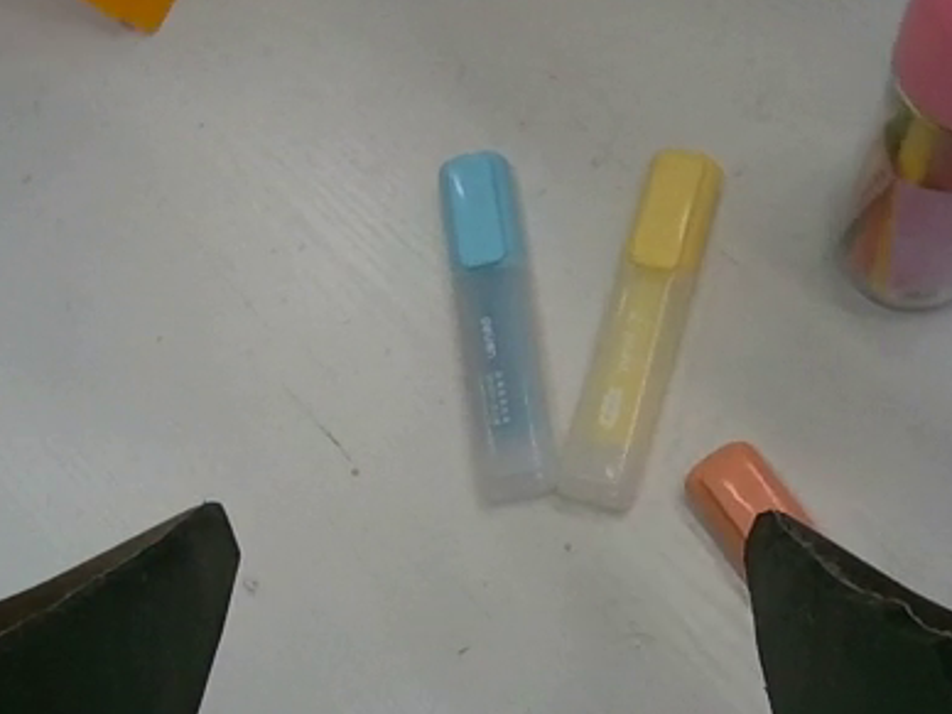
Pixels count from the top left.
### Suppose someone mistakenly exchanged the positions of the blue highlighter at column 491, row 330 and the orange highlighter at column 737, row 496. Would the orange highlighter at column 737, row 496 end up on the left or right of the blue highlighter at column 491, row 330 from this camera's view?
left

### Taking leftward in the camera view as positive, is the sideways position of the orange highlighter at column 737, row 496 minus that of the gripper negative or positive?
negative

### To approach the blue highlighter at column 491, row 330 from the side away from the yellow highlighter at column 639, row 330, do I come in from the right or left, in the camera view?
left

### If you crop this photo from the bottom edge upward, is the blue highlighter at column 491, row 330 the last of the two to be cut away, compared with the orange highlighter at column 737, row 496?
yes

